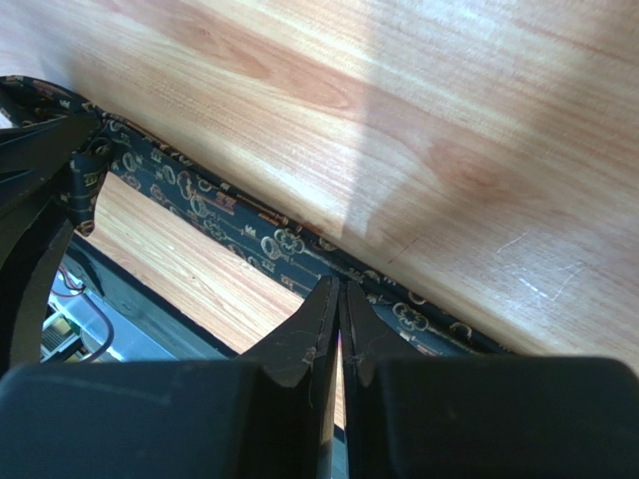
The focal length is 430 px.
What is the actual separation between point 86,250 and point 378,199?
0.392 m

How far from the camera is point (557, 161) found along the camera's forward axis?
87mm

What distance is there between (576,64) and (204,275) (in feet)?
0.766

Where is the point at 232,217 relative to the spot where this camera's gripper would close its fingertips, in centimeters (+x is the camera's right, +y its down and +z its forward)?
(-4.0, -2.5, 2.1)

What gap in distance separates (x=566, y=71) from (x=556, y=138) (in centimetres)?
1.4

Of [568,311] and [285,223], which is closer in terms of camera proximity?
[568,311]

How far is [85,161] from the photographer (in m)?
0.182

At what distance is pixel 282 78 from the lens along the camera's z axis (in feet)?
0.393

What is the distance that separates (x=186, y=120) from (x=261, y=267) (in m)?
0.064

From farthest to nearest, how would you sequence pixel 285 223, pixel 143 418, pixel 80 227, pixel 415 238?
1. pixel 80 227
2. pixel 285 223
3. pixel 415 238
4. pixel 143 418

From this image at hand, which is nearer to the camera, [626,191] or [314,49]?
[626,191]

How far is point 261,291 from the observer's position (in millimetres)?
231

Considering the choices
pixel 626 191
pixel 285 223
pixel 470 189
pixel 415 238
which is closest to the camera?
pixel 626 191

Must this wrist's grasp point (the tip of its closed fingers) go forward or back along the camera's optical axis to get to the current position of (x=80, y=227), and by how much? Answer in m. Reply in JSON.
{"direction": "forward", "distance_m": 0.039}

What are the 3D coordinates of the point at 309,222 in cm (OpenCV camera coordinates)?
(-0.3, -0.6, 15.9)

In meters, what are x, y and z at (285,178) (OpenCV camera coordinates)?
(-0.012, -0.021, 0.150)

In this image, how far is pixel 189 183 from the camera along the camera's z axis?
17.4 cm

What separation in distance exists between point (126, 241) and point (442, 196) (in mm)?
278

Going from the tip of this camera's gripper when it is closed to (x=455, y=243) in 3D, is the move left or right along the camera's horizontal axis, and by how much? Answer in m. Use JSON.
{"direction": "right", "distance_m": 0.033}

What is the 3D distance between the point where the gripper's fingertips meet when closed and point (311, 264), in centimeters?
1.5

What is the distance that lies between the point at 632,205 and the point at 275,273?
124 millimetres

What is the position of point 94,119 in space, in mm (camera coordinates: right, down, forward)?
(-99, -53, 192)

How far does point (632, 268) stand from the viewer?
0.092 meters

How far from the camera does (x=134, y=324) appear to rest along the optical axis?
514 millimetres

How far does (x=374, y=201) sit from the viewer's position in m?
0.130

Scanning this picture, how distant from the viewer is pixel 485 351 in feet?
0.449
